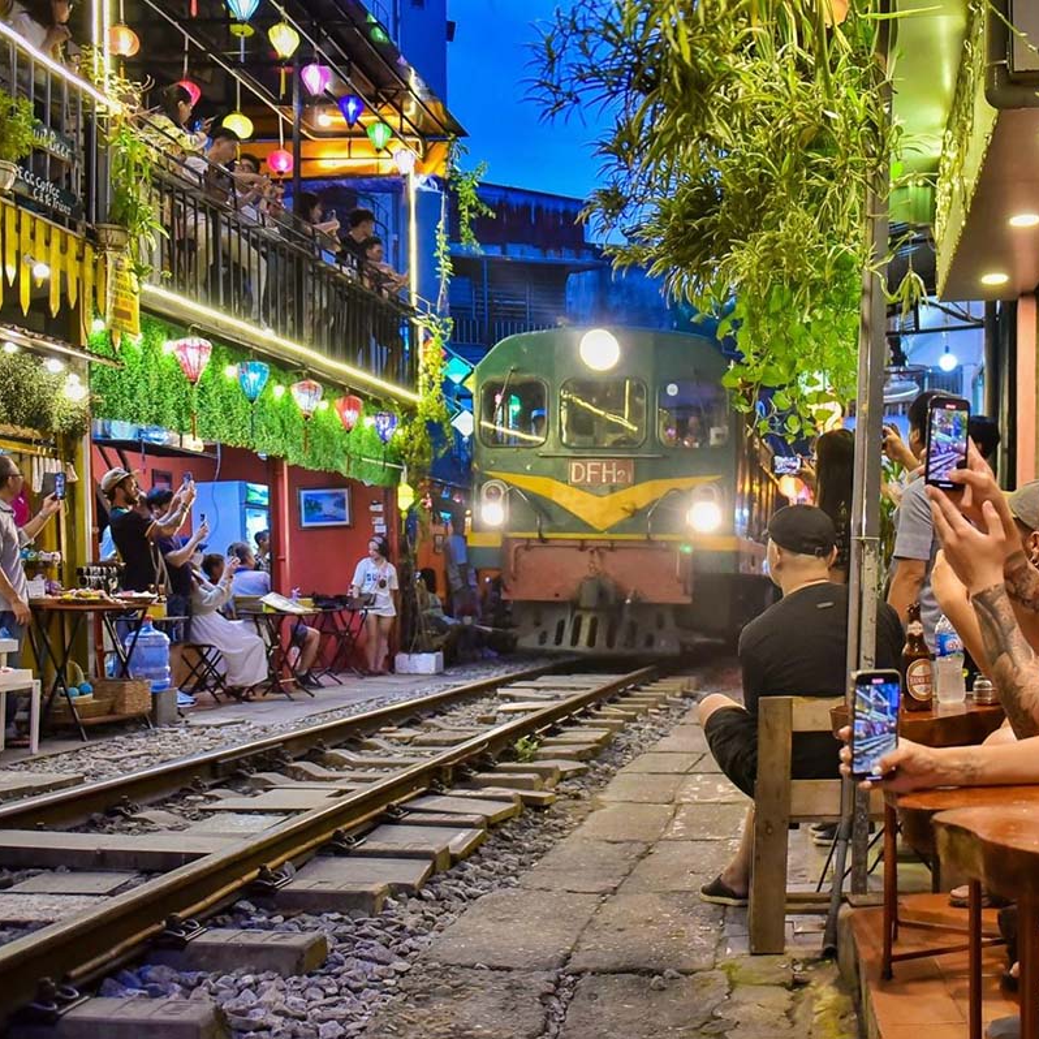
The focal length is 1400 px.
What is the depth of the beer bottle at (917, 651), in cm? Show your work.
Opposite edges: (918, 604), (918, 712)
Actual size ≈ 30.2 cm
Size in pixels = 712 − 604 = 108 px
Depth = focal length × actual size ÷ size in pixels = 1400 × 30.2 ÷ 108 = 391.5 cm
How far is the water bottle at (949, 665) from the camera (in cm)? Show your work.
Opposite edges: (944, 613), (950, 706)
Actual size ≈ 26.5 cm
Size in pixels = √((950 − 944)² + (706 − 613)²) = 93 px
Depth = focal length × actual size ÷ size in pixels = 1400 × 26.5 ÷ 93 = 398.9 cm
